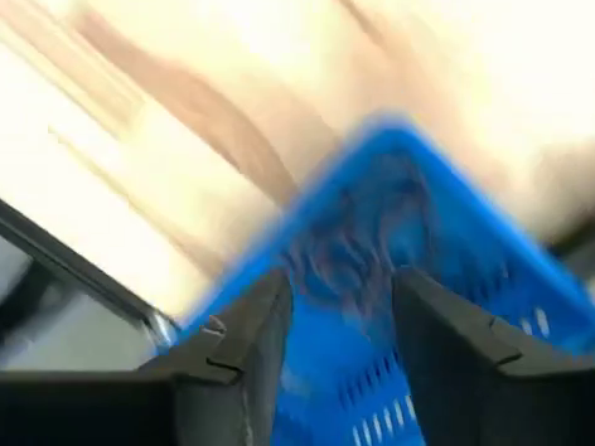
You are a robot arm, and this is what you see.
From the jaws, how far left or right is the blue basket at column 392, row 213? Right 2.7 cm
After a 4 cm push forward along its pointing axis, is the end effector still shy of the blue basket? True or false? True
